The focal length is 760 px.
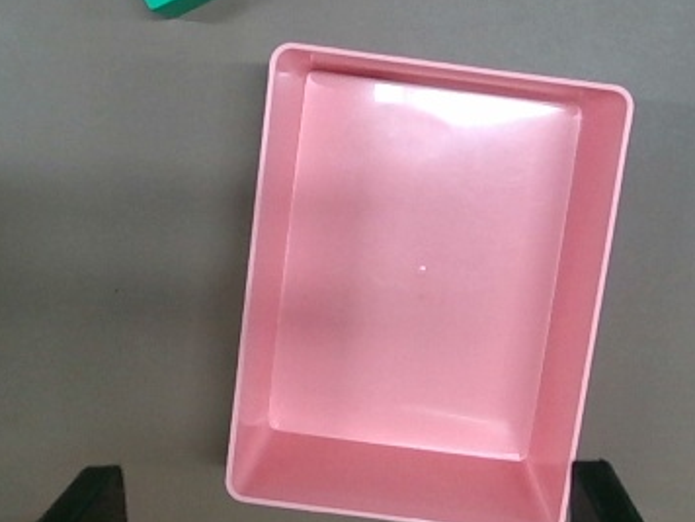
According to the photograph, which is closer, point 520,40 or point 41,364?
point 520,40

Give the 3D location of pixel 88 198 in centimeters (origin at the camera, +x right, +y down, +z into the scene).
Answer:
(-21.0, -5.2, 62.7)

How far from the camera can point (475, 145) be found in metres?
0.59

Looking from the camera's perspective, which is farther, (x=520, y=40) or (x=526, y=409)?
(x=526, y=409)

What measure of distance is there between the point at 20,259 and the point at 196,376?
174 mm

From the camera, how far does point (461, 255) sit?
0.61 metres

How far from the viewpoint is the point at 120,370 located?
65.3 cm

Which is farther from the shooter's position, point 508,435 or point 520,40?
point 508,435

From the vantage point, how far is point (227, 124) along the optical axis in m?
0.61

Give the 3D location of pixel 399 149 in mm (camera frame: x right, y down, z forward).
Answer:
(42, -89, 596)

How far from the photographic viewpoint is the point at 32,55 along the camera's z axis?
60.9 centimetres

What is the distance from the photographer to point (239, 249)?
62.5 cm

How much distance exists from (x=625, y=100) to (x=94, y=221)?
0.42m

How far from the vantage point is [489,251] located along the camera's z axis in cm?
60.5

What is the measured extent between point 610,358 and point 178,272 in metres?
0.36

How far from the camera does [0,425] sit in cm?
67.1

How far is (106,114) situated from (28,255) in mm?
135
